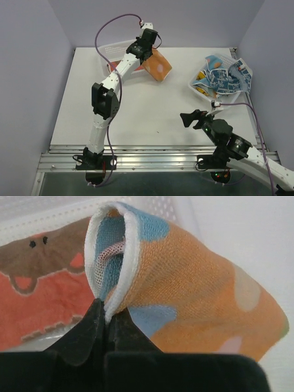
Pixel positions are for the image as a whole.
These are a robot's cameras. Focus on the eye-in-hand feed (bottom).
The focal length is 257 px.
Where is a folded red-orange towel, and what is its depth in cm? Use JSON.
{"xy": [17, 302], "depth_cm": 33.8}
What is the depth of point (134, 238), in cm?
11.3
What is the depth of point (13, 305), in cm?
33.8
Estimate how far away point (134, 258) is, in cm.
11.1
